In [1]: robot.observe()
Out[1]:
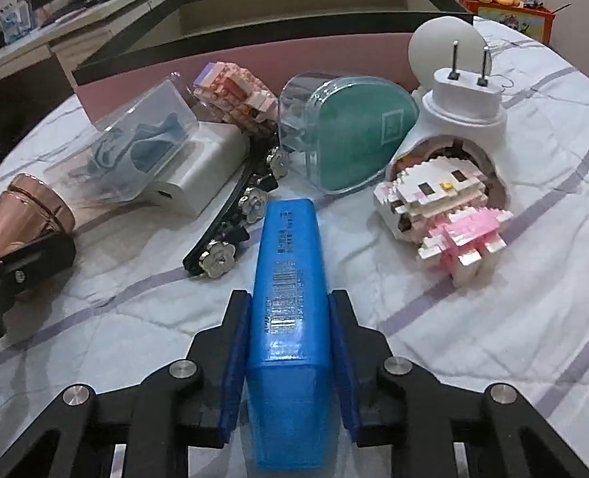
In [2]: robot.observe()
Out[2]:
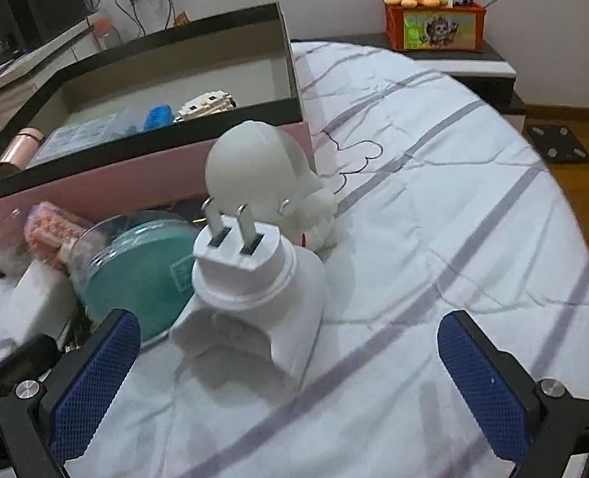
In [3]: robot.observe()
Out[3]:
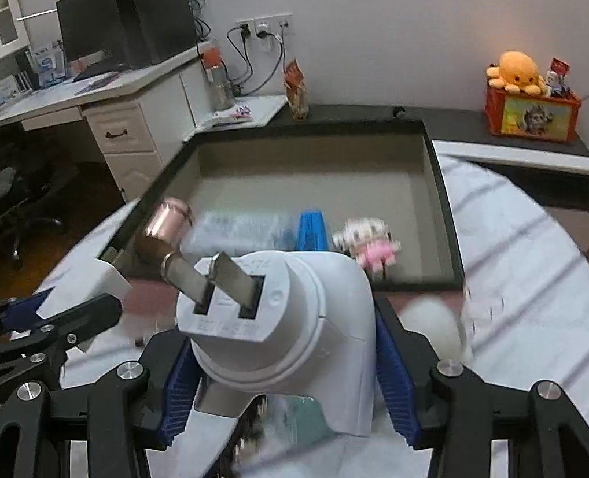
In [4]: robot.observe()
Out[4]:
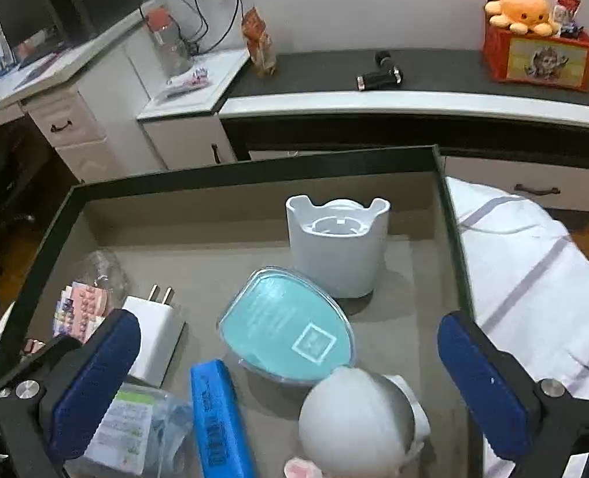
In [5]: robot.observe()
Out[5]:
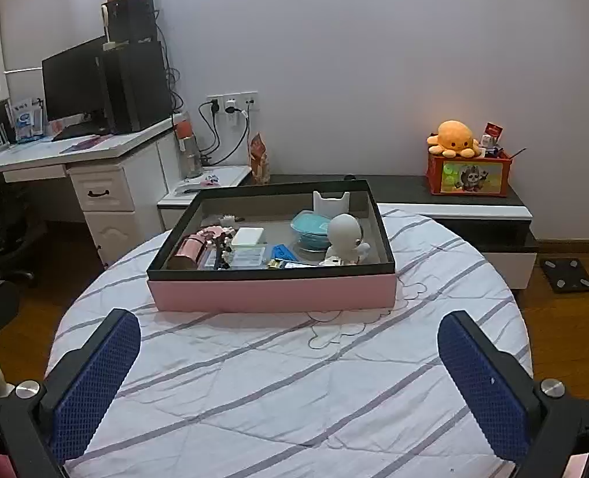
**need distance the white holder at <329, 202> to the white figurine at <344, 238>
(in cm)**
10.5 cm

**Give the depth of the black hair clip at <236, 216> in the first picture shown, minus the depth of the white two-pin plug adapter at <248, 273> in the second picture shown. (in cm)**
4.7 cm

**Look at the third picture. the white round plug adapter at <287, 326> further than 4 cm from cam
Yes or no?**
yes

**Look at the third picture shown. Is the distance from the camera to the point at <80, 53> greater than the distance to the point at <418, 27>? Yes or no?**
yes

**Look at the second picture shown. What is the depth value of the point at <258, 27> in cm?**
32.3 cm

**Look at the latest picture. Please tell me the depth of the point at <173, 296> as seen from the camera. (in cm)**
39.9 cm

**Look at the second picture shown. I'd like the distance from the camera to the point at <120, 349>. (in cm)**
9.3 cm

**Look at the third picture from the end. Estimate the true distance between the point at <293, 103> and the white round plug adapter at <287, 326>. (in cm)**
128.2 cm

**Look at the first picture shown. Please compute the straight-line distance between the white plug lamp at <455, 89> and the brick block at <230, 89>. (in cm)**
10.7 cm

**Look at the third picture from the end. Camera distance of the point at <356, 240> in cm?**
27.5 cm

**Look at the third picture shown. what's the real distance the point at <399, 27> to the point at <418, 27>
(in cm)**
7.1 cm

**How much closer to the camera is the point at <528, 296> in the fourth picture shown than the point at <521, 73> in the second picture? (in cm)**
100.2 cm

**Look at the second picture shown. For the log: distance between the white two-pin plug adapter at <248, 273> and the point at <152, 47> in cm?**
33.9 cm

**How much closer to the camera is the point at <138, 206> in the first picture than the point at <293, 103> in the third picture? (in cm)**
107.1 cm

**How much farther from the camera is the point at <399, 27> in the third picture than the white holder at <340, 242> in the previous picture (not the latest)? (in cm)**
90.6 cm

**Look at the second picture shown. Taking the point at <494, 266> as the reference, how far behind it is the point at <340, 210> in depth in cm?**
3.9 cm

